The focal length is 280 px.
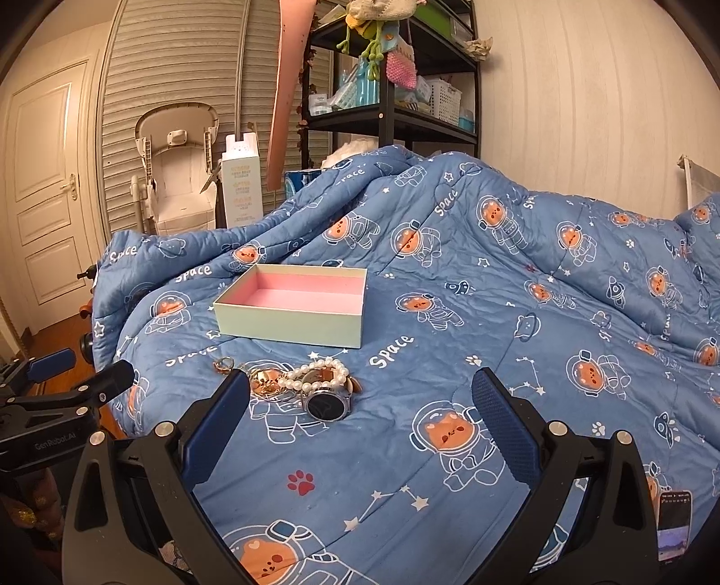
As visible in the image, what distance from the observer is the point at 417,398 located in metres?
0.267

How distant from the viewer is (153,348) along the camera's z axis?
29.3 centimetres

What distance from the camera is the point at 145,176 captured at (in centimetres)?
102.6

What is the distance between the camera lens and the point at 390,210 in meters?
0.539

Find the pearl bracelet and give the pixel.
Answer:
[315, 376]

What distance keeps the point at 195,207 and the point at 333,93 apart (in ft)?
4.661

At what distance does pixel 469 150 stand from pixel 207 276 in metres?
1.428

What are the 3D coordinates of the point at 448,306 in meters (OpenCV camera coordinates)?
(0.146, 0.027, 0.434)

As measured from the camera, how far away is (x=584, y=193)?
3.068ft

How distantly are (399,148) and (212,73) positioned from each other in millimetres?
1347

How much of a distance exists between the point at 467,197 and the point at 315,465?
55.2 centimetres

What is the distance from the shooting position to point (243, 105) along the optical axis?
132.3 centimetres

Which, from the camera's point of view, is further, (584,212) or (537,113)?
(537,113)

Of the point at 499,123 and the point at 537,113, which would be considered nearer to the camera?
the point at 537,113

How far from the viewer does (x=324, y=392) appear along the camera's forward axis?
9.35 inches

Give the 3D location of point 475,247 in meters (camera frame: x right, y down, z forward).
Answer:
(0.245, -0.091, 0.544)

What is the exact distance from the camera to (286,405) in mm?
251

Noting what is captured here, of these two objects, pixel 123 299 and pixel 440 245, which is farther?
pixel 440 245
